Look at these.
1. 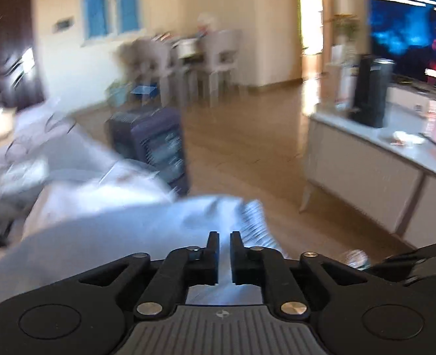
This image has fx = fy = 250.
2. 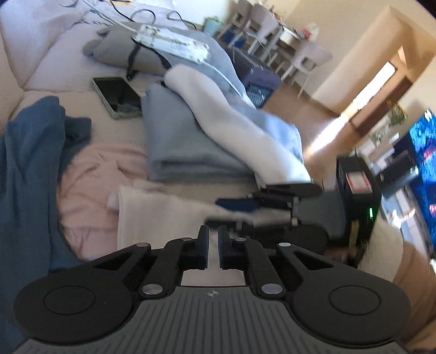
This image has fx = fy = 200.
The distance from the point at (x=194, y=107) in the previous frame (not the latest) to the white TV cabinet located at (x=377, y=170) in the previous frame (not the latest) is 2.186 meters.
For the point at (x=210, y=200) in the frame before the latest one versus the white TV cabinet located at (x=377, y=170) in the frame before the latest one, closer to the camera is the point at (x=210, y=200) in the frame before the latest one.
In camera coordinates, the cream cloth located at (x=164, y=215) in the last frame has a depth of 0.225 meters.
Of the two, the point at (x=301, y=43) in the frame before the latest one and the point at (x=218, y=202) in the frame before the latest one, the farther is the point at (x=301, y=43) in the frame before the latest one.
